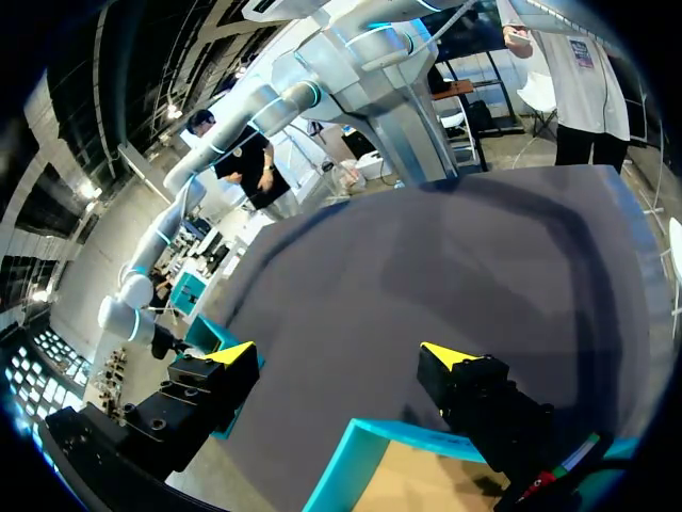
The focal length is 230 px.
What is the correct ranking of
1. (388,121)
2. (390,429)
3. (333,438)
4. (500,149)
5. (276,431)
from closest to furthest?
(390,429), (333,438), (276,431), (388,121), (500,149)

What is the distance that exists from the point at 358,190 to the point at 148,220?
23.429 ft

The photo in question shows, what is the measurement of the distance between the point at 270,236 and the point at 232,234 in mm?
3557

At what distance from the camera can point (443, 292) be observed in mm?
405

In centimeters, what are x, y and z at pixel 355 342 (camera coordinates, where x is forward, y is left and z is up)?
(45.2, -3.4, -17.2)

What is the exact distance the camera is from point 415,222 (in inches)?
22.52

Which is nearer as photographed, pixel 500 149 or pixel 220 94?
pixel 500 149

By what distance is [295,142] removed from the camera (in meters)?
3.200

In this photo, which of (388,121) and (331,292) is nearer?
(331,292)

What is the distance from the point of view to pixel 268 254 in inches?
39.58

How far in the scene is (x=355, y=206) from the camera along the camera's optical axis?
0.810 meters

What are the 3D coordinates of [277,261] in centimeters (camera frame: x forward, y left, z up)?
(89.8, 25.0, -0.3)

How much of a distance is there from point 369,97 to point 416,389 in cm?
81.6

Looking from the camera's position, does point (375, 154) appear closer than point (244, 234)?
Yes

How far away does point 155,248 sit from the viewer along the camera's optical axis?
0.568 meters

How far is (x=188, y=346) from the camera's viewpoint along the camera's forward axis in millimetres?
594

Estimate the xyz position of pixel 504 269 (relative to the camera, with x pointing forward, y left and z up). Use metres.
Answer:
(0.346, -0.316, -0.015)

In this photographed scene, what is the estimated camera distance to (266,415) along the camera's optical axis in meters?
0.441

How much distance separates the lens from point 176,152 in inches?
210.78

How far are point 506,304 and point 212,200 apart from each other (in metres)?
6.521

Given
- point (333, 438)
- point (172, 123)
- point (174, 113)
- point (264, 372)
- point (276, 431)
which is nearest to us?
point (333, 438)

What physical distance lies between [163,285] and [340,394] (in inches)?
206.49

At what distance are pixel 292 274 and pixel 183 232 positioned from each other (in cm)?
498.3
